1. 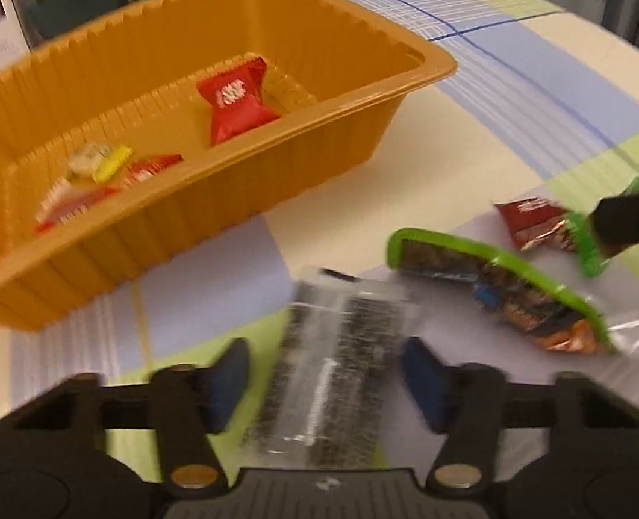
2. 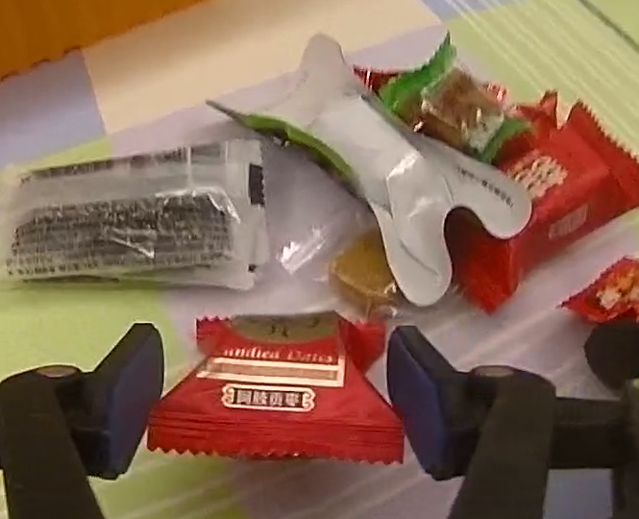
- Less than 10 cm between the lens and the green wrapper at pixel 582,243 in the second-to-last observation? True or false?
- False.
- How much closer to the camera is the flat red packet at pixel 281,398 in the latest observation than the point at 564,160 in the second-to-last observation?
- 8.7 cm.
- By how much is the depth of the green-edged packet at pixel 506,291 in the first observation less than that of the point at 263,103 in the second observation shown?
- 10.3 cm.
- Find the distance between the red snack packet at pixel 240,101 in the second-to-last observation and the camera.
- 23.9 cm.
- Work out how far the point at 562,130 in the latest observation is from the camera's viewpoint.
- 20.8 cm.
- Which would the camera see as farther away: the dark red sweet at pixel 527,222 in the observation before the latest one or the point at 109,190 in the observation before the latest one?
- The point at 109,190 in the observation before the latest one.
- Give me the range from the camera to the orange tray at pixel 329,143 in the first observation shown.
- 19.7 cm.
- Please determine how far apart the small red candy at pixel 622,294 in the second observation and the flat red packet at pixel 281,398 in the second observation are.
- 9.8 cm.
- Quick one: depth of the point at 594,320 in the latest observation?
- 18.4 cm.
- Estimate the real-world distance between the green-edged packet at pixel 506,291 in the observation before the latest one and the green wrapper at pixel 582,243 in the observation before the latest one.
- 5.0 cm.
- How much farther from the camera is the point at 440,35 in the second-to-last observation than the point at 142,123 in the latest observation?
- 8.1 cm.
